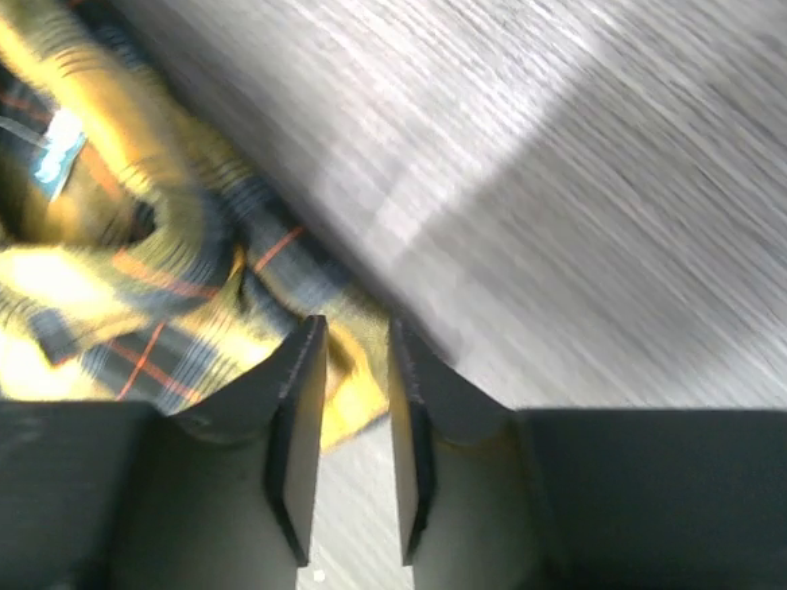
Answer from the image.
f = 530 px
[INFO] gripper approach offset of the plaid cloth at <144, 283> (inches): 1
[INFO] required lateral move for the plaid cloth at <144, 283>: left
